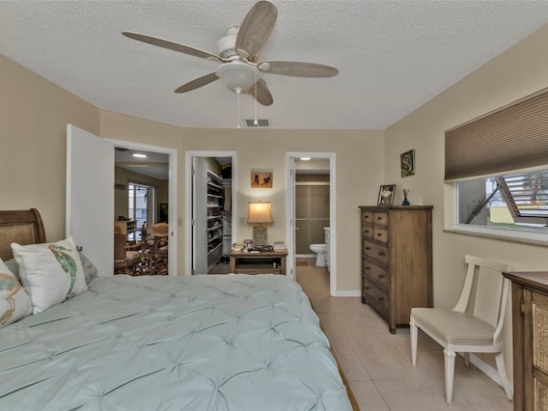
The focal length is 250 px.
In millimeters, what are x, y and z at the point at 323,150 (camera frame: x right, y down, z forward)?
(763, -835, 3799)

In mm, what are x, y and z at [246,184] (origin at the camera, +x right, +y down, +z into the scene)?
(-413, -316, 3779)

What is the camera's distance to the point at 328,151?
381cm

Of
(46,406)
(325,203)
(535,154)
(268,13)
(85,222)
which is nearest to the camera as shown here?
(46,406)

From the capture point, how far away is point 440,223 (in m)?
2.55

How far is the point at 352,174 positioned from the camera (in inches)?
150

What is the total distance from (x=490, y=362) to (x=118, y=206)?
22.9 ft

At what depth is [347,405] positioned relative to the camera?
0.88 meters

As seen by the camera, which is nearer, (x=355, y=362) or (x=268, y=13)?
(x=268, y=13)

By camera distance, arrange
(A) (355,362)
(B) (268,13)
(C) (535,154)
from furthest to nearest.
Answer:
(A) (355,362) → (C) (535,154) → (B) (268,13)

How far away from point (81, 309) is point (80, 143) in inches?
71.2

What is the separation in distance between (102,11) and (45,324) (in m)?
1.82

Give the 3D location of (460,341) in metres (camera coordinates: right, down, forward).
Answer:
(1.30, 0.94, 1.72)

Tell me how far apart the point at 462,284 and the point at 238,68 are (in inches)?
103

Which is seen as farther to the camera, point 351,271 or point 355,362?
point 351,271

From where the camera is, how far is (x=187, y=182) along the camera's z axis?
372 centimetres

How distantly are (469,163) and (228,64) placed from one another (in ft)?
7.07

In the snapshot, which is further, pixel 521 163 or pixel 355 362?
pixel 355 362

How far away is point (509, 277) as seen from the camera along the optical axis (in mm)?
1307

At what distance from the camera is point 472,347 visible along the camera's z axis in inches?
67.8

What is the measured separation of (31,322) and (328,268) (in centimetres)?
477

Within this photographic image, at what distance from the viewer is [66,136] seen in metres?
2.64

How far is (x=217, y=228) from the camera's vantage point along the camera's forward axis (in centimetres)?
601
